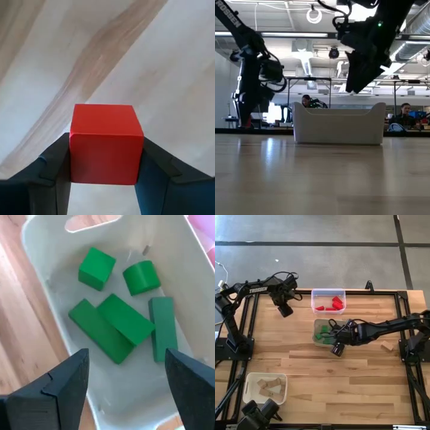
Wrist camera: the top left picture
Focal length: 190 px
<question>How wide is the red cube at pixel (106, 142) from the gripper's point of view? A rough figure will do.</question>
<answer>0.03 meters.</answer>
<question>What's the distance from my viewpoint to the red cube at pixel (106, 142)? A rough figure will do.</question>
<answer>0.08 meters.</answer>
